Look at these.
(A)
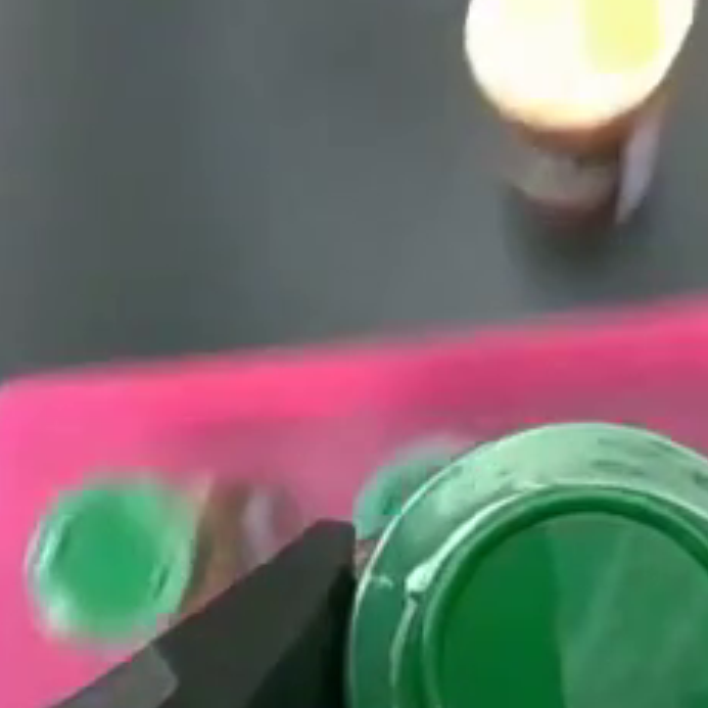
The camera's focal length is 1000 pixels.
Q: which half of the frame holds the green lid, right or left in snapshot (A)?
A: left
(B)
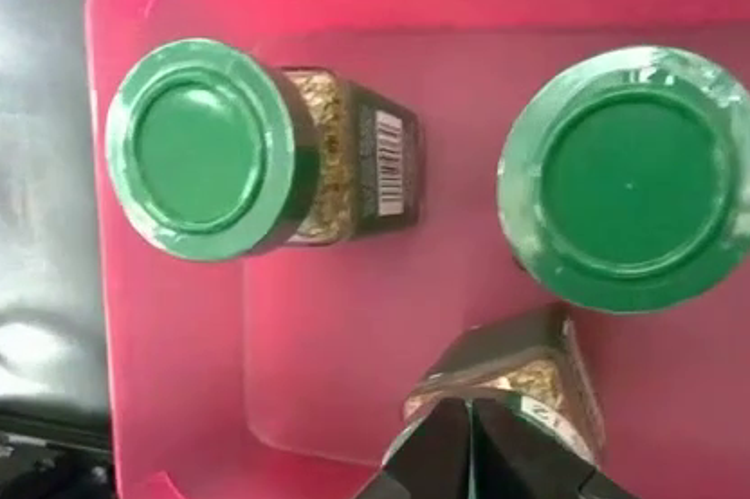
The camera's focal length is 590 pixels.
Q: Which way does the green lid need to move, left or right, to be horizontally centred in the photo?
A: left
